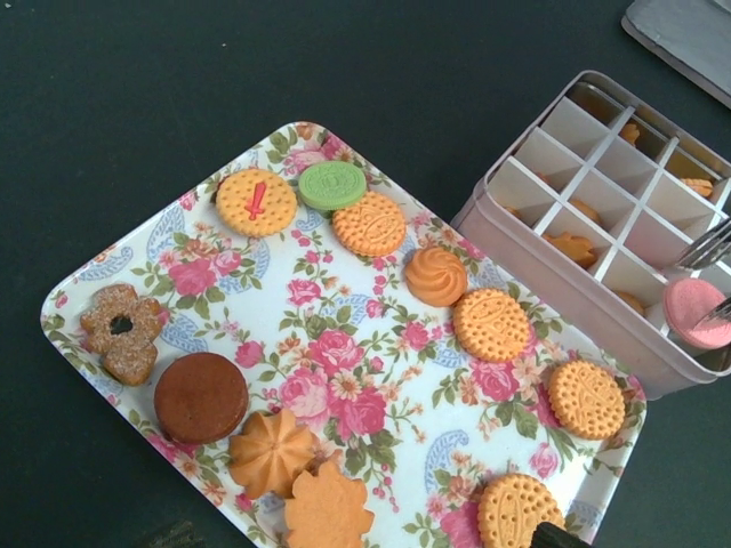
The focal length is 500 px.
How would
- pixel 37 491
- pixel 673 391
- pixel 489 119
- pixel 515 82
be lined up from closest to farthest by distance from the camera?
pixel 37 491, pixel 673 391, pixel 489 119, pixel 515 82

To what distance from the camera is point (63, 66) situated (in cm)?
33.7

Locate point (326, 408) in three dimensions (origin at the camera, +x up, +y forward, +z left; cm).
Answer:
(-7.3, 26.9, 2.1)

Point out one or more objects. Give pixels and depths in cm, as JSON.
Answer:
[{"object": "pink cookie", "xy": [697, 312], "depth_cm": 29.6}]

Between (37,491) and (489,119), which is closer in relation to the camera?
(37,491)

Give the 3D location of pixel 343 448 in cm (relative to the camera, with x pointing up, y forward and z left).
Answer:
(-9.2, 26.1, 1.2)

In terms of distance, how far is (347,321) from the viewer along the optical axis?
11.61 inches

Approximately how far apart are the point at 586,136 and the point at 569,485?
0.243 metres

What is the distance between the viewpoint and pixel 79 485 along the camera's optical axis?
22.8cm

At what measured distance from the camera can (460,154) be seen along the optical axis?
384 mm

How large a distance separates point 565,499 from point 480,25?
1.349 feet

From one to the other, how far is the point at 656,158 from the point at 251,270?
319mm

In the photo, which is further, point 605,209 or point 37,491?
point 605,209

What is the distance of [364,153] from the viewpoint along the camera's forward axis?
36.3 cm

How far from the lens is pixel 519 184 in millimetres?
328

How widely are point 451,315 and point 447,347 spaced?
2.2cm

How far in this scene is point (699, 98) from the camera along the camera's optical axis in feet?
1.650

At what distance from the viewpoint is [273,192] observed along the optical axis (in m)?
0.308
